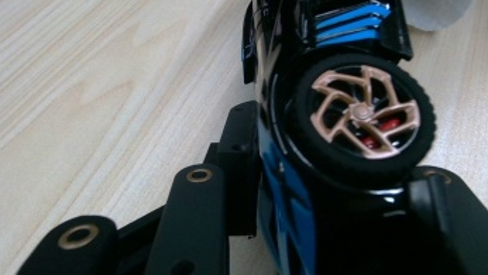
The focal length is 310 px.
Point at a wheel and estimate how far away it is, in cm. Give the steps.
Position in the image: (363, 124)
Edge pixels: (294, 98), (430, 143)
Size in the image = sqrt((430 - 294)^2 + (143 - 98)^2) = 143 px
Real size: about 3.0 cm
Distance from the camera = focal length * real size / size in the image = 310 * 3.0 / 143 = 6.5 cm
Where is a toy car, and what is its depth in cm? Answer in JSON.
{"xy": [346, 114], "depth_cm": 6.6}
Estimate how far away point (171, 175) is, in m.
0.113
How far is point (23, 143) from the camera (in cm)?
12.5
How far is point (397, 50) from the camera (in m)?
0.074
